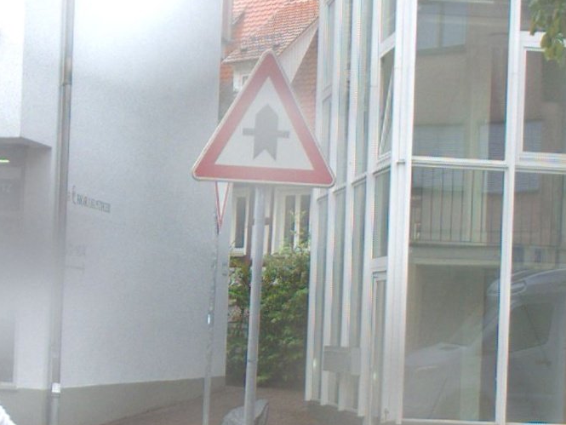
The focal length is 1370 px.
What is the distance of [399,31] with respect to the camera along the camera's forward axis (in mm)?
16601

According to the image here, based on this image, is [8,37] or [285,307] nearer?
[8,37]

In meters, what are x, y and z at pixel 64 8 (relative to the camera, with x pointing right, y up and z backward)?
(-2.67, 2.35, -16.76)

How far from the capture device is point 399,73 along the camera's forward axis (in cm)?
1652

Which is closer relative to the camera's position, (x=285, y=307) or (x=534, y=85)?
(x=534, y=85)

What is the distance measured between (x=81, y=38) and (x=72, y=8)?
64 centimetres

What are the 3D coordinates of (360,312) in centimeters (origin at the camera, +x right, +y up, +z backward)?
(104, -129, -1879)

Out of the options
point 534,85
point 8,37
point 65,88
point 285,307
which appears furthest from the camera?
point 285,307

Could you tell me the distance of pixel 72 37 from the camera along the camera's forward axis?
16.8 m

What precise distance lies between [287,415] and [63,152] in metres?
5.97

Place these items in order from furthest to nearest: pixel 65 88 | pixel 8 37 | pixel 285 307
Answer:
pixel 285 307 > pixel 65 88 > pixel 8 37

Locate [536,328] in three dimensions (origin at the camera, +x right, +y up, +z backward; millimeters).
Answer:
(3547, -1559, -19669)

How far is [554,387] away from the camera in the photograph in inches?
833

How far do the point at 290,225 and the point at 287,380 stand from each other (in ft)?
12.6

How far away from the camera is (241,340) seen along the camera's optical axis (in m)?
26.6

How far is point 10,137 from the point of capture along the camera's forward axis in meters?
15.6

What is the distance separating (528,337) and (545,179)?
84.2 inches

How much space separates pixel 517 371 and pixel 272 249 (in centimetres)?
967

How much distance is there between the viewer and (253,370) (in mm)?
26554

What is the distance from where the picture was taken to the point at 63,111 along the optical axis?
55.2ft

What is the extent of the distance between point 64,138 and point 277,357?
10.5 meters

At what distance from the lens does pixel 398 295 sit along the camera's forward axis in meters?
16.4
